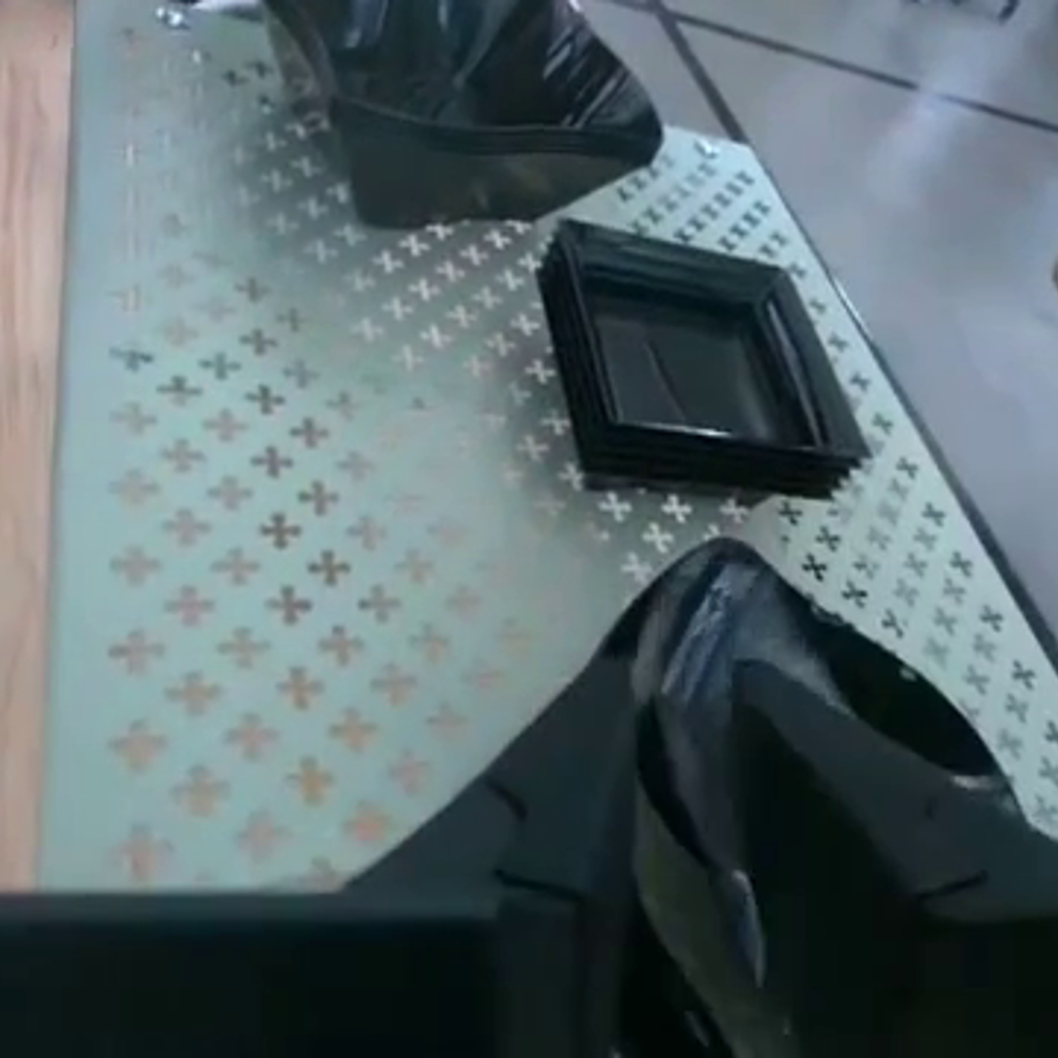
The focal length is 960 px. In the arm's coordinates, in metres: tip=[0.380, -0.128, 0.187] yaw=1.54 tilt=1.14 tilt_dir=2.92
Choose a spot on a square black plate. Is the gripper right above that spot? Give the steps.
Square black plate: at (686, 360)
Spot straight below the gripper: (512, 889)
Gap right in the picture ≈ 0.025 m
Gap up in the picture ≈ 0.117 m
Picture right, in the arm's axes = (cos(yaw), sin(yaw)) = (cos(1.54), sin(1.54)) = (0.031, 1.000)
Picture up, in the arm's axes = (-sin(yaw), cos(yaw)) = (-1.000, 0.031)
Move = gap right × picture right + gap up × picture up = 0.025 × (0.031, 1.000) + 0.117 × (-1.000, 0.031) = (-0.116, 0.029) m
Target = tip + move = (0.380, -0.128) + (-0.116, 0.029) = (0.264, -0.099) m
Distance to move = √((-0.116)² + 0.029²) = 0.120 m
Lined up (within 0.02 m)? 0.120 ≥ 0.02, so no
